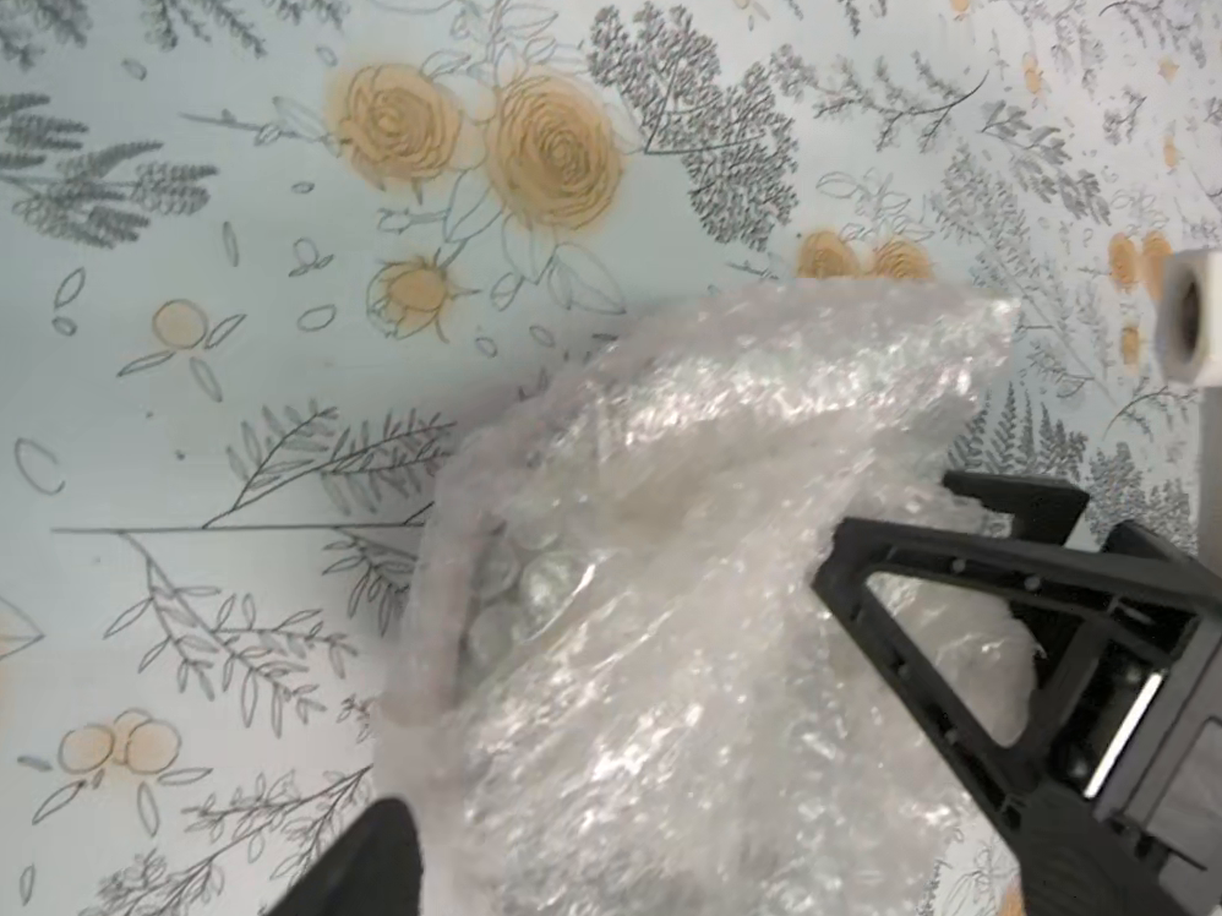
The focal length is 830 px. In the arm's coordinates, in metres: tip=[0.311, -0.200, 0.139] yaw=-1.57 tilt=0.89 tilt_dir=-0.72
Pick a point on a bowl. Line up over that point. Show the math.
Bowl: pixel (508, 600)
Spot straight below the gripper: (509, 732)
Error right in the picture ≈ -0.001 m
Error up in the picture ≈ 0.020 m
Picture right, in the arm's axes = (cos(yaw), sin(yaw)) = (cos(-1.57), sin(-1.57)) = (0.001, -1.000)
Picture up, in the arm's axes = (-sin(yaw), cos(yaw)) = (1.000, 0.001)
Move = error right × picture right + error up × picture up = -0.001 × (0.001, -1.000) + 0.020 × (1.000, 0.001) = (0.020, 0.001) m
Goal = tip + move = (0.311, -0.200) + (0.020, 0.001) = (0.331, -0.199) m
Distance to move = √(0.020² + 0.001²) = 0.02002 m
Lined up before the move (within 0.02 m)? 0.02002 ≥ 0.02, so no
